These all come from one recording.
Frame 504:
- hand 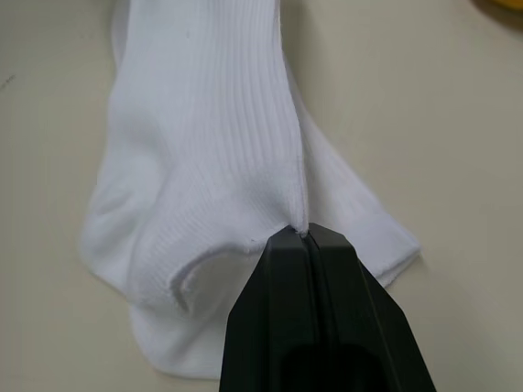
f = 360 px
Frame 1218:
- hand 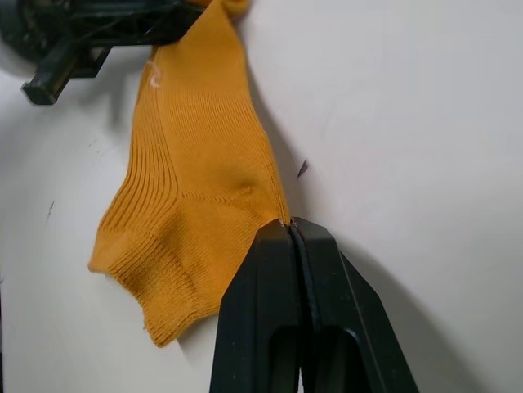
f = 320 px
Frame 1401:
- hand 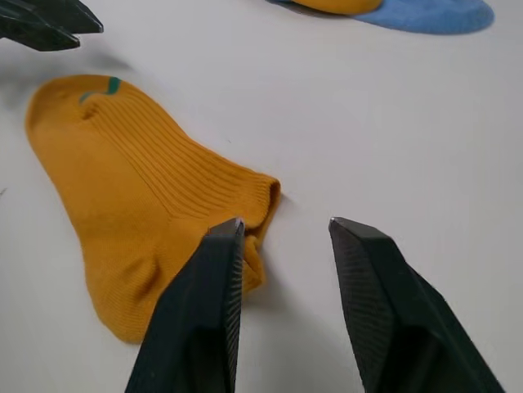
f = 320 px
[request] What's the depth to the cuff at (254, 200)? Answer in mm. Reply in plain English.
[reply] About 149 mm.
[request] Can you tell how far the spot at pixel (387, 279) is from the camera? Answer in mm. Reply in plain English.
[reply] It's 65 mm away.
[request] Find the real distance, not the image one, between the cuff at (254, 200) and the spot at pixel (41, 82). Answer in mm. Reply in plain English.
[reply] ~219 mm
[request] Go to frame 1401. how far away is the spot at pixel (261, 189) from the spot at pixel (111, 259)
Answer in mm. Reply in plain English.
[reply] The distance is about 72 mm.
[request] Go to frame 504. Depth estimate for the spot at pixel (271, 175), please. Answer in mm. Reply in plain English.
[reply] It's roughly 108 mm from the lens.
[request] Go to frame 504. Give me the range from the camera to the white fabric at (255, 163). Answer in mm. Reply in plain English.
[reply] About 112 mm.
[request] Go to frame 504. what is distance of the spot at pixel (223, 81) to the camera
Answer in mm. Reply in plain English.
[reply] The depth is 134 mm.
